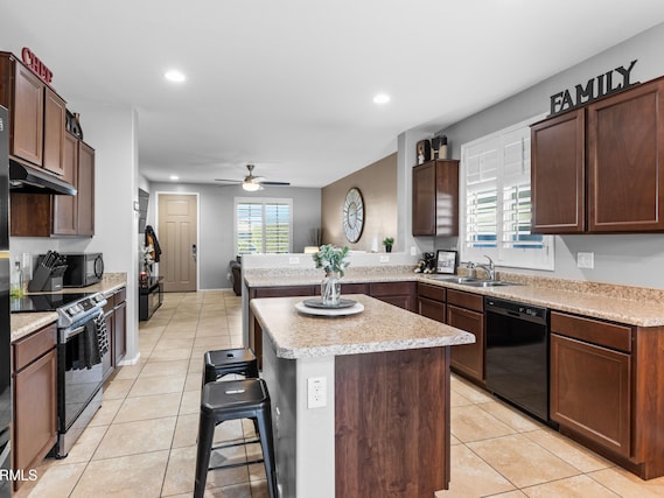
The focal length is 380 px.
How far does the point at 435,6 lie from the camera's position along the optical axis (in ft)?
7.53

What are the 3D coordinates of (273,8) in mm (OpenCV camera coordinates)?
(-353, -1450, 2310)

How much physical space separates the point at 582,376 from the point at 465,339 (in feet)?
4.24

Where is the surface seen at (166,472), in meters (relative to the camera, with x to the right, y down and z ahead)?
(-0.93, 1.26, 2.14)

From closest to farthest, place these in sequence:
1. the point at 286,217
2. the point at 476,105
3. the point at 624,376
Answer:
1. the point at 624,376
2. the point at 476,105
3. the point at 286,217

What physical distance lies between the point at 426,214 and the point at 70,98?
388 cm

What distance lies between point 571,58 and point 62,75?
4.07 metres

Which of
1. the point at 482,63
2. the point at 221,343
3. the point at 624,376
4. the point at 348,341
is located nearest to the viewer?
the point at 348,341

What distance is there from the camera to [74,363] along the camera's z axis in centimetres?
240

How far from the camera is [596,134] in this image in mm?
2548

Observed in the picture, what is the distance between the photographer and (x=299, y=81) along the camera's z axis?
3368mm

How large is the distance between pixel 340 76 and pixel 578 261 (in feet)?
8.10

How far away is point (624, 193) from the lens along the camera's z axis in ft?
7.84

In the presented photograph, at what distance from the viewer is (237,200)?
941cm

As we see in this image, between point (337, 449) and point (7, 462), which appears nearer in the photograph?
point (7, 462)

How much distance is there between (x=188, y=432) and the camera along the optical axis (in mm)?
2597

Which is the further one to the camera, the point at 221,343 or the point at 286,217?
the point at 286,217

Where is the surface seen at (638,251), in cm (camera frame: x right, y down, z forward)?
(209, 2, 264)

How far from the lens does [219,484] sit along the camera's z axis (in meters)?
2.05

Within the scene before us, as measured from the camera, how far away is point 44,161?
2.57 meters

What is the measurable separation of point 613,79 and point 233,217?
797cm

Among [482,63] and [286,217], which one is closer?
[482,63]

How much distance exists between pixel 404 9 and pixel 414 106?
1.72 meters
